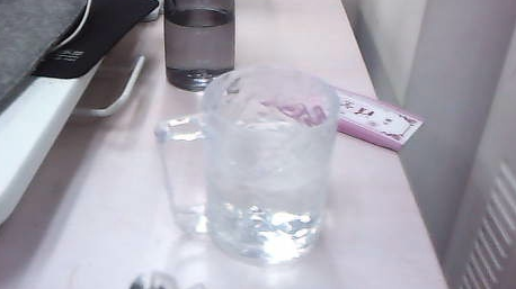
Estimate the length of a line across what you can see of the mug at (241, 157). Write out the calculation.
Physical span ≈ 11.5 cm
Edge pixels: (228, 250), (255, 68)
Span in the image = sqrt((255 - 228)^2 + (250 - 68)^2) = 184 px
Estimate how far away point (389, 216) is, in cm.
34.6
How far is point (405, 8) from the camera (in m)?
0.524
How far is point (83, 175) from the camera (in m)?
0.389
